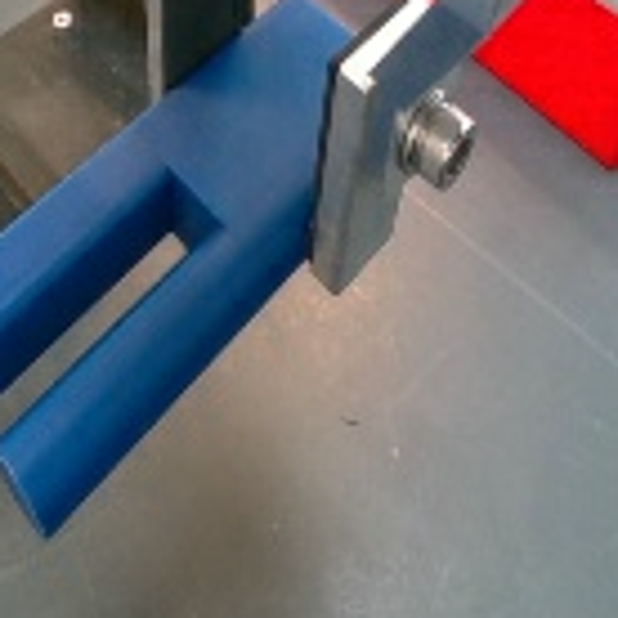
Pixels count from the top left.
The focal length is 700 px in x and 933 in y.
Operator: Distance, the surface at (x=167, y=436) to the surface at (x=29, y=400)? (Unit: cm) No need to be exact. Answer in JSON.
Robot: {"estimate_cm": 5}
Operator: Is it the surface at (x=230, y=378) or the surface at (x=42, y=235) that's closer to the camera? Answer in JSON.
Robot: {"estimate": "surface at (x=42, y=235)"}
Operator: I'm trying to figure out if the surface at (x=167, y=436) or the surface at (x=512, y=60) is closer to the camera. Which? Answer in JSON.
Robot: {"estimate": "surface at (x=167, y=436)"}
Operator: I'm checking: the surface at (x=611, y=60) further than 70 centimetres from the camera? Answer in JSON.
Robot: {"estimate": false}
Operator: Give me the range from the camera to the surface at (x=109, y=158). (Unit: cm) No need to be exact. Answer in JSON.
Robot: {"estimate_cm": 14}
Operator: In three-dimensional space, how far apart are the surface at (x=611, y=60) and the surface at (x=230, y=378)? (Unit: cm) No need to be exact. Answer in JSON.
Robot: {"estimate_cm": 17}
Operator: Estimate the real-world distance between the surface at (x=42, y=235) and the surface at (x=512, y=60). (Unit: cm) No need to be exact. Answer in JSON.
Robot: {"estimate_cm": 25}
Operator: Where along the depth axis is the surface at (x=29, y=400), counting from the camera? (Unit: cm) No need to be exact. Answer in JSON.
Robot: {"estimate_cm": 23}
